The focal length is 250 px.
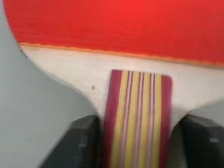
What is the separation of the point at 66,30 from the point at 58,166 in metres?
0.061

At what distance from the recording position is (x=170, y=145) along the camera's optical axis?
0.096 m

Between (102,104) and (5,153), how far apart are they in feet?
0.149

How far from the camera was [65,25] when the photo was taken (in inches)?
4.13

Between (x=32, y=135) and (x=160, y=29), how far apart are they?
70 millimetres

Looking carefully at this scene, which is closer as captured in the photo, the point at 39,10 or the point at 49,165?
the point at 49,165

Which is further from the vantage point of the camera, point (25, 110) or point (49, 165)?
point (25, 110)

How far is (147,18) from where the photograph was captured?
0.106 metres

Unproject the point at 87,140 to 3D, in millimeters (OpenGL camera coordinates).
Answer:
(-7, -16, -70)

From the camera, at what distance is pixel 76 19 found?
0.347 feet

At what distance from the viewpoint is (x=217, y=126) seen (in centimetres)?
7.7

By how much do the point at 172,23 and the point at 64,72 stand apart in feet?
0.163

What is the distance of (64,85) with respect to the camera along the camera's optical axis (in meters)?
0.110

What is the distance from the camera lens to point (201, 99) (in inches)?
3.69

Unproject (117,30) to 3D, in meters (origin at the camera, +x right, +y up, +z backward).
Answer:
(0.002, 0.022, -0.104)

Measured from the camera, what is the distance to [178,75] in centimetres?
9.8

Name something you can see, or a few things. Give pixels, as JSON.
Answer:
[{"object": "paddle", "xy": [152, 14]}]

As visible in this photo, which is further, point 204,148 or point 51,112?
point 51,112
